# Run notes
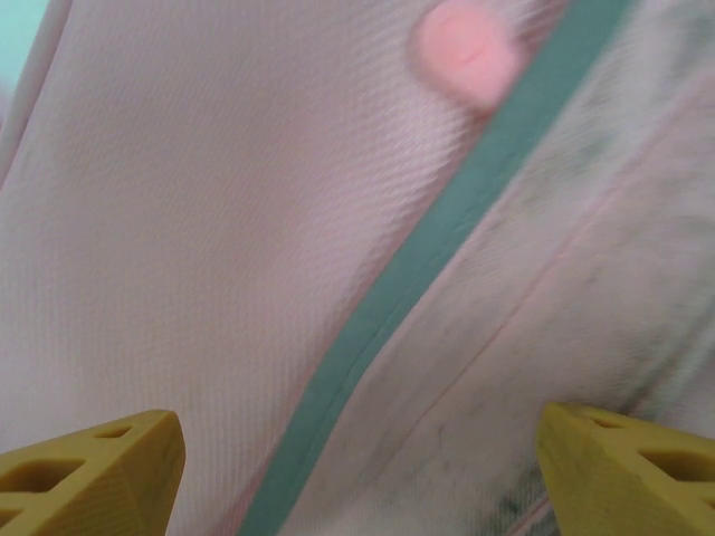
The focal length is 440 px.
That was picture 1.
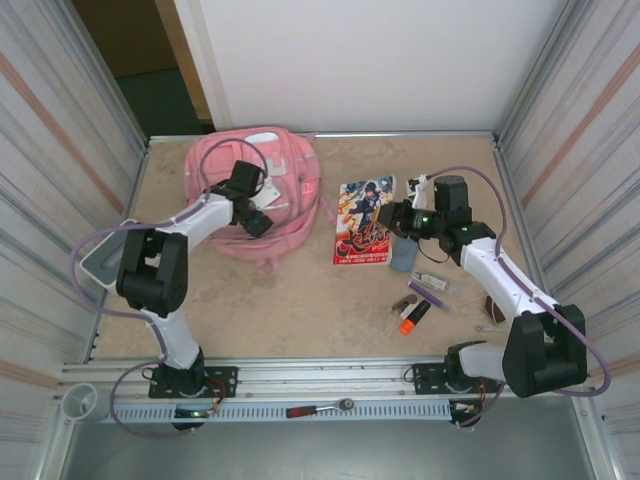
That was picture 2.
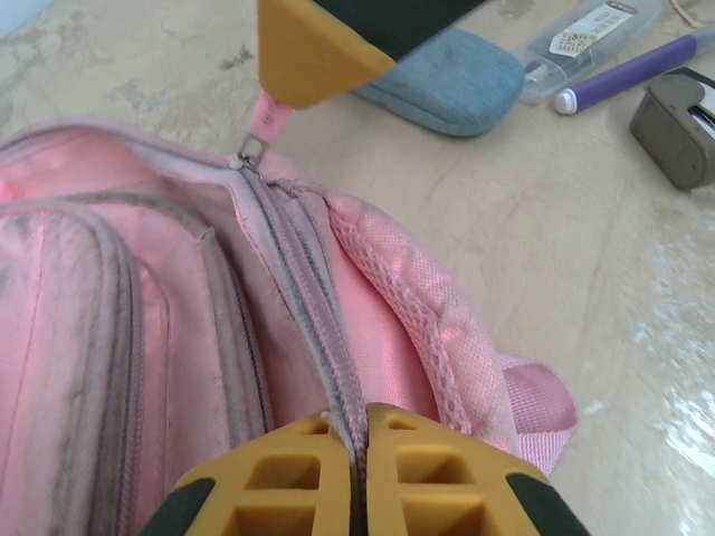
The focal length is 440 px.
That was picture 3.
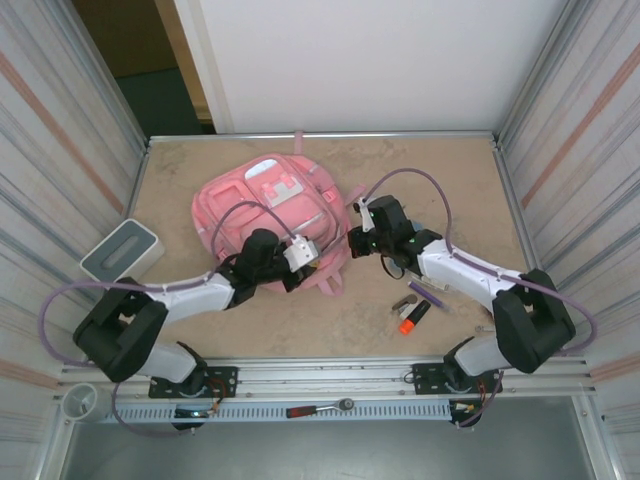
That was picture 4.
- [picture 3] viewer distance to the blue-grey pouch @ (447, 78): 25.0 cm.
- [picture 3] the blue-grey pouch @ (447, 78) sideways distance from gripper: Right: 5.2 cm.
